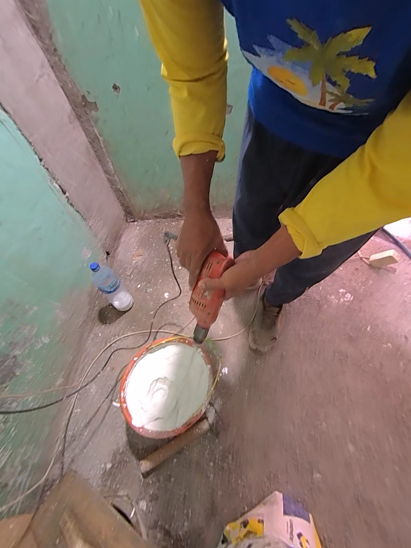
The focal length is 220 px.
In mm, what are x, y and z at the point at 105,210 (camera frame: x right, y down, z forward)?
(-504, -320, 1088)

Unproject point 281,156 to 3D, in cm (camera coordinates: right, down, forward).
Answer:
(15.7, -24.2, 44.3)

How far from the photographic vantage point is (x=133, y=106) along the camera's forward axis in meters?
0.838

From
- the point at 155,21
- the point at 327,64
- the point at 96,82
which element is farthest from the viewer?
the point at 96,82

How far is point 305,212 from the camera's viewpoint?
0.342 m

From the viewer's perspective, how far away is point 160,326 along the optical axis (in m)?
0.988

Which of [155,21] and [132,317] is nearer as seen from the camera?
[155,21]

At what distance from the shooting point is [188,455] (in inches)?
28.94

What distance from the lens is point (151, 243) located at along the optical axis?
4.139ft

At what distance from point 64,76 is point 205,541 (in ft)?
5.175

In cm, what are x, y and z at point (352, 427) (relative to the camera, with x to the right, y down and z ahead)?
(51.3, 53.4, 75.1)

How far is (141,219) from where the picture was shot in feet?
4.362

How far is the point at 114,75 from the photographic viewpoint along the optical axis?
2.503 feet

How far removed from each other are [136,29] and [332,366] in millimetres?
1361

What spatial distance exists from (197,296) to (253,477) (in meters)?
0.670

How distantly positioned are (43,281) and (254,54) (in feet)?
2.679

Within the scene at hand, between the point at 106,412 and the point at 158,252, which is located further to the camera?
the point at 158,252

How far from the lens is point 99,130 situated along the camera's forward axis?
0.908 meters

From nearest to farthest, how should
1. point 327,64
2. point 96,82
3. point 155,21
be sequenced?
point 327,64 < point 155,21 < point 96,82

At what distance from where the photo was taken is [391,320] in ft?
3.114

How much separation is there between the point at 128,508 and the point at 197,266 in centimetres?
67.0

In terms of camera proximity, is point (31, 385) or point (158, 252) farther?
point (158, 252)

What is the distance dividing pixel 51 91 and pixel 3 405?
1001 millimetres
